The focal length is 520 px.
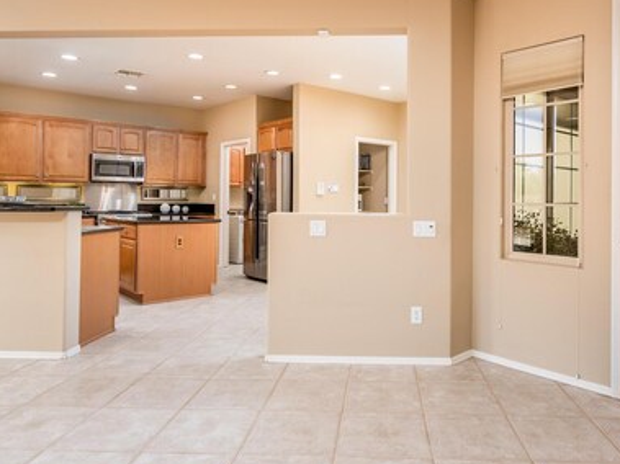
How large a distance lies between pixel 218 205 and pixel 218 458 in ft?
21.8

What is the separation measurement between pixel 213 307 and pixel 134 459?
11.0ft

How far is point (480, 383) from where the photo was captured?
314 cm

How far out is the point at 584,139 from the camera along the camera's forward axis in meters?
3.01

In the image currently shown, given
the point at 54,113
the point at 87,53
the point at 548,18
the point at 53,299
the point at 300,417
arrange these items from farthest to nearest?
the point at 54,113 → the point at 87,53 → the point at 53,299 → the point at 548,18 → the point at 300,417

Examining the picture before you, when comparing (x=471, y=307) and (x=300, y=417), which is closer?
(x=300, y=417)

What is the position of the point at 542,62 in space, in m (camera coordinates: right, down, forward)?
(1.51, -1.10, 3.23)

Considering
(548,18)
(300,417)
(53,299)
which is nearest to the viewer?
(300,417)

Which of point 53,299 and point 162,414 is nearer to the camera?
point 162,414

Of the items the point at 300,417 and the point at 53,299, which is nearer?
the point at 300,417

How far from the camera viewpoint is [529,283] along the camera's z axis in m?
3.32

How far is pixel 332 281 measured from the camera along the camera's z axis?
3.64 metres

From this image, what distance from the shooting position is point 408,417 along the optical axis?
8.71ft

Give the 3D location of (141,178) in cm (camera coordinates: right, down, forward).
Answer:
(-250, -80, 812)

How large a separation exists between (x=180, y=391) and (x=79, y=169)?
5.53 meters

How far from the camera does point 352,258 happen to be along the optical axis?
11.9 feet

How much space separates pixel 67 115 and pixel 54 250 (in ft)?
15.7

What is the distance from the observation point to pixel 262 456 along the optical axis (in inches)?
89.7

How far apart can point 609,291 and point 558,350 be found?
515 mm

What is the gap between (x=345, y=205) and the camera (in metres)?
7.37

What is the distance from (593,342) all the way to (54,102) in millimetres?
7624

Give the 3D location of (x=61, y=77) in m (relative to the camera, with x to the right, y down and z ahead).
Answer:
(-3.15, -1.98, 7.02)

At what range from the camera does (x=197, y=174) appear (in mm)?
8688
